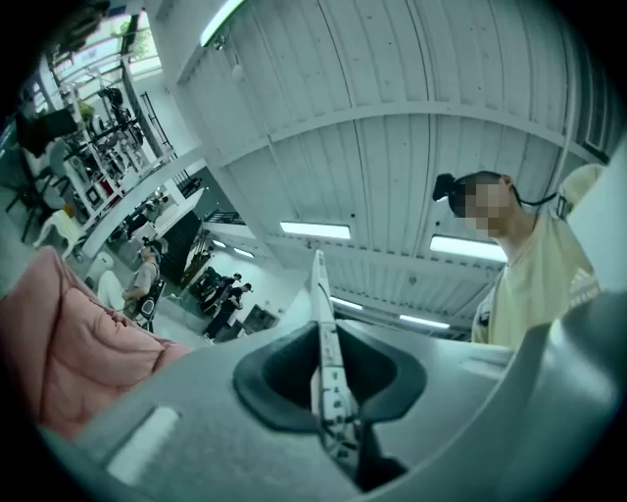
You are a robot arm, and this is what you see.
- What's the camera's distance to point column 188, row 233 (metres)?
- About 4.12 m.
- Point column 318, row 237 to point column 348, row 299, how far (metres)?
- About 2.12 m.
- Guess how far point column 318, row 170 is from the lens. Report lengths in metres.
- About 1.82 m.
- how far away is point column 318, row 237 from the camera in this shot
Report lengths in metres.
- About 2.87 m.
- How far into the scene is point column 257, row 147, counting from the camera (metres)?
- About 1.74 m.
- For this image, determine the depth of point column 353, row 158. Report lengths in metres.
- About 1.51 m.
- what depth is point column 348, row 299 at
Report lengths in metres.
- About 3.94 m.
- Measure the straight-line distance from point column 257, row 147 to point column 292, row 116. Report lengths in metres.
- About 0.68 m.
